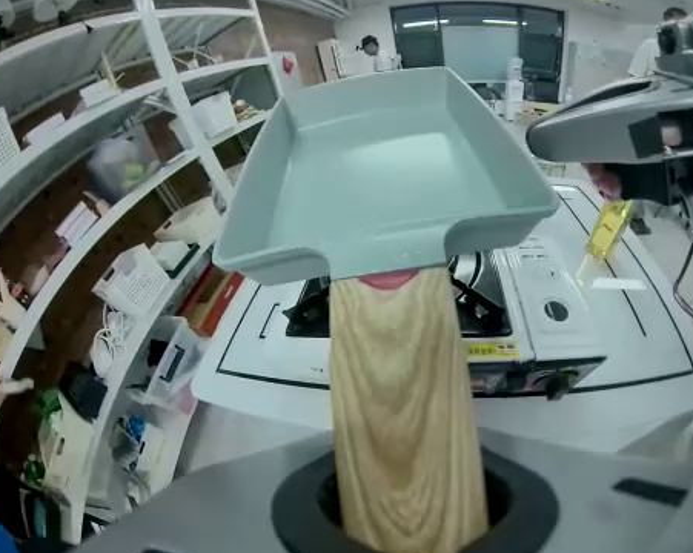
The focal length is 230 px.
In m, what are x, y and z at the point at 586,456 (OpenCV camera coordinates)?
(0.230, 0.180, 0.111)

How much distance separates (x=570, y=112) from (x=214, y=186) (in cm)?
166.0

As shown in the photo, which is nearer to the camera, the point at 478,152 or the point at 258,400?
the point at 478,152

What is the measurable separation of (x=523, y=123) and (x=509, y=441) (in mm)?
5392

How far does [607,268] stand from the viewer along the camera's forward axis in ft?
0.769

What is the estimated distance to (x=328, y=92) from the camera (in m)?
0.172

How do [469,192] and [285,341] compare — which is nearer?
[469,192]

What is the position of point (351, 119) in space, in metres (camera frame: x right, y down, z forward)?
(-0.001, -0.131, 0.179)

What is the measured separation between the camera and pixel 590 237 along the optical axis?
0.859ft

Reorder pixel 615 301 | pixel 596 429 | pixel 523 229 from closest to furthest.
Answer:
1. pixel 523 229
2. pixel 596 429
3. pixel 615 301

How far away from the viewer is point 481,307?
182 mm

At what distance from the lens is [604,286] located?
0.718 feet

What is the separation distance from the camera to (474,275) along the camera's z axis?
0.705ft

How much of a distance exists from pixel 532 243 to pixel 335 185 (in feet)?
0.746

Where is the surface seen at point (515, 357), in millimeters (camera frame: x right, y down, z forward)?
(131, 63, 144)

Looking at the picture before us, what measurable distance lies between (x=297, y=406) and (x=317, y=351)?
109 mm

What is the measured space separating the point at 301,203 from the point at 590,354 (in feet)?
0.825

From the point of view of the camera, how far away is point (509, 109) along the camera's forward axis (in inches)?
132.06

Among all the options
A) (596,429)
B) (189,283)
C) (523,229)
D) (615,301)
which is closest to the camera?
(523,229)

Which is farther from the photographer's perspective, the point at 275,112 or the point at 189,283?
the point at 189,283

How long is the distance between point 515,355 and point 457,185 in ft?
0.454

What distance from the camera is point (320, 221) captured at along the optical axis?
5.60 inches

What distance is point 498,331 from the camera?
0.539 feet
